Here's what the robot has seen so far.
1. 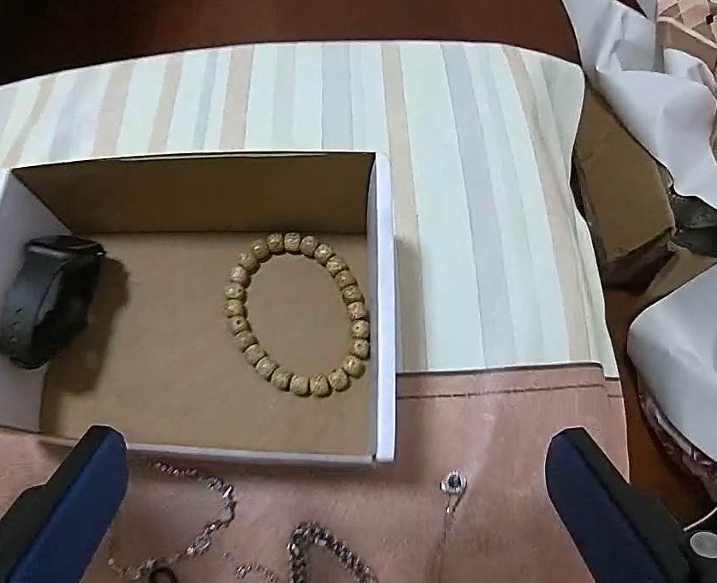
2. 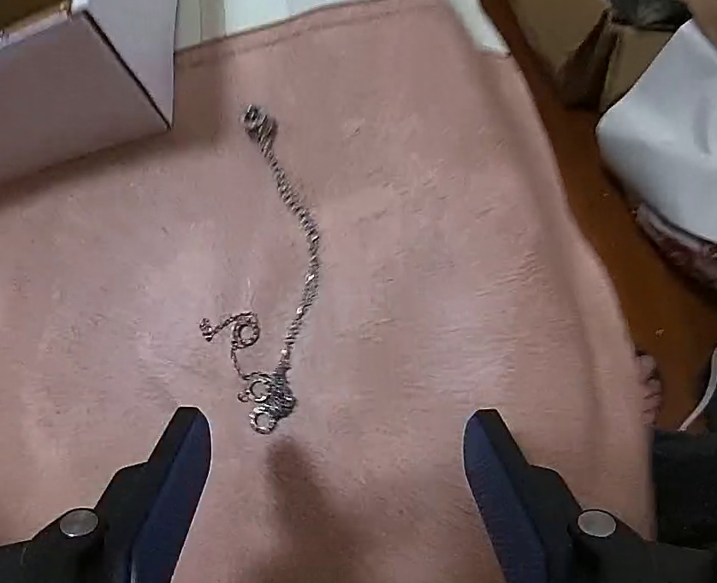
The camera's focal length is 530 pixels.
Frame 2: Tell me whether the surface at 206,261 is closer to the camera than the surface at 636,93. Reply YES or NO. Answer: YES
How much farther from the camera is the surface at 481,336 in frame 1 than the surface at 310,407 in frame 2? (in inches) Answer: 3.9 inches
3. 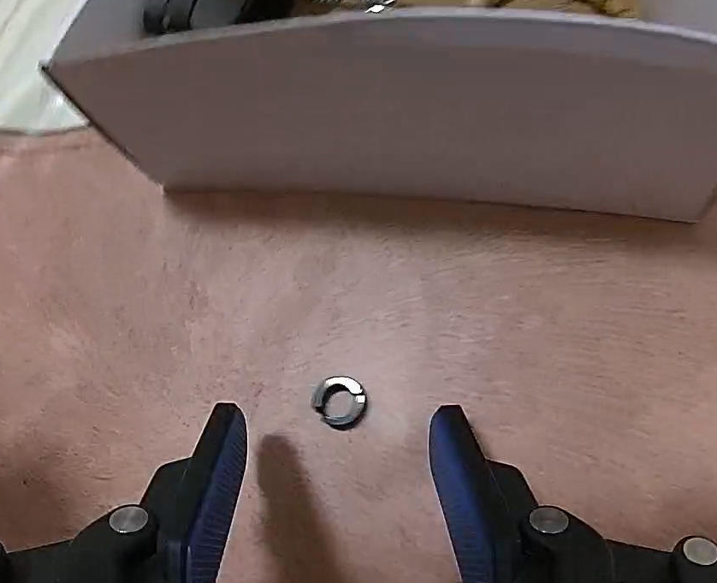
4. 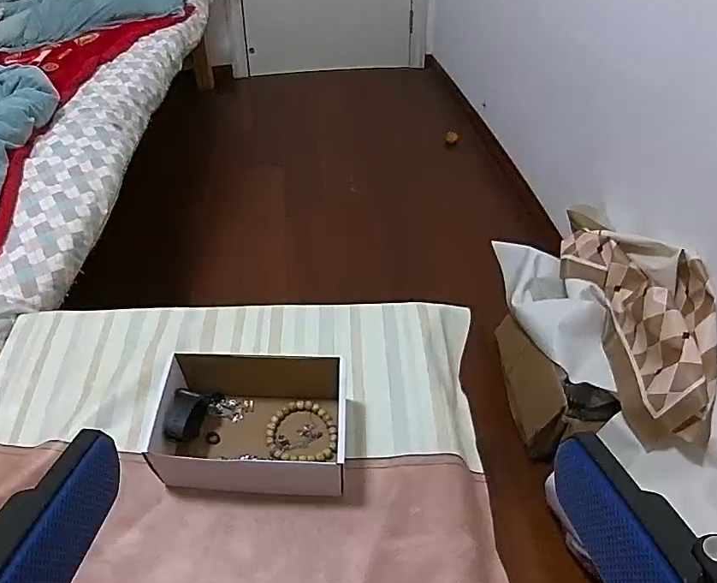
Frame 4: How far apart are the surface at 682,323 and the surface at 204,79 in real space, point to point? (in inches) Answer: 86.5 inches
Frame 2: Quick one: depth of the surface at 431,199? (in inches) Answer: 6.7 inches
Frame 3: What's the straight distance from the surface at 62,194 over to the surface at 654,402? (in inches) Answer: 8.8 inches
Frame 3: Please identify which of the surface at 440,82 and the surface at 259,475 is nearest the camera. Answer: the surface at 440,82
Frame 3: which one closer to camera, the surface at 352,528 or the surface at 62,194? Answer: the surface at 352,528
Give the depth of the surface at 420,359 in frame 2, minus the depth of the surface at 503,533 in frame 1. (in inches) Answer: -2.6 inches
